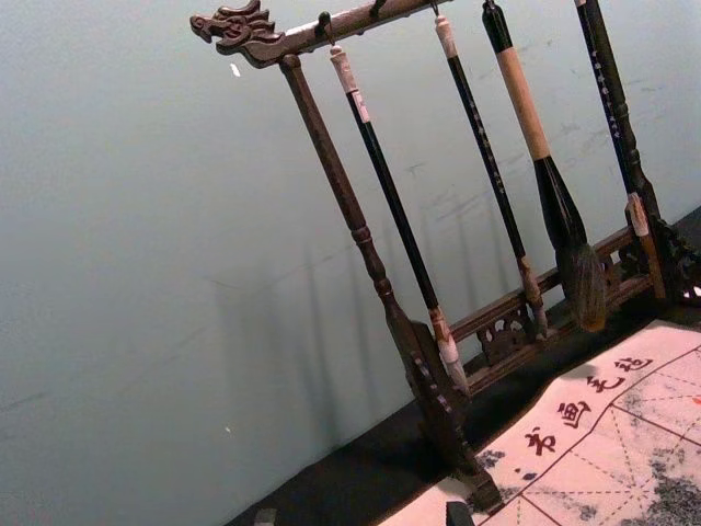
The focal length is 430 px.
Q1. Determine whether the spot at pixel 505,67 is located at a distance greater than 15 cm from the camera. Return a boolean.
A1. True

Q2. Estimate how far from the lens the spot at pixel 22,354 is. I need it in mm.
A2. Approximately 314 mm.

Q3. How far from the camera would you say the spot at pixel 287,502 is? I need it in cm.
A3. Approximately 32.1 cm.

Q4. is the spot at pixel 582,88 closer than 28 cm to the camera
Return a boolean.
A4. False

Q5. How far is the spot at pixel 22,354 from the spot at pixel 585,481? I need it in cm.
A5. Approximately 37.6 cm.

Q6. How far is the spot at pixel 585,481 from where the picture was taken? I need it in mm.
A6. Approximately 219 mm.

